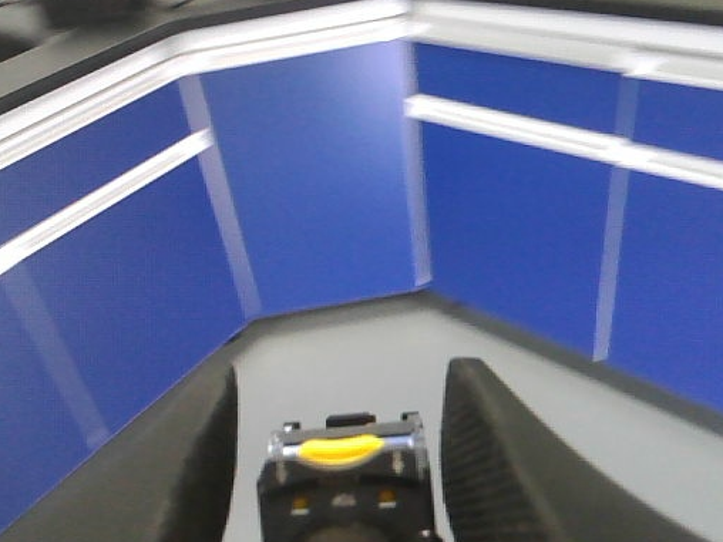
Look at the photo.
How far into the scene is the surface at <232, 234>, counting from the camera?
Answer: About 142.7 centimetres from the camera.
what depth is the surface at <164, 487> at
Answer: 8.0 centimetres, roughly.
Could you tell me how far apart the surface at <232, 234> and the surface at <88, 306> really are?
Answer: Roughly 32.6 centimetres in a straight line.
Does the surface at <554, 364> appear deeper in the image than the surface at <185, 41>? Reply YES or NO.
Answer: YES
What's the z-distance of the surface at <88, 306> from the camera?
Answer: Looks like 121.7 centimetres.
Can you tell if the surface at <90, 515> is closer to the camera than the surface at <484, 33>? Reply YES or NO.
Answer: YES
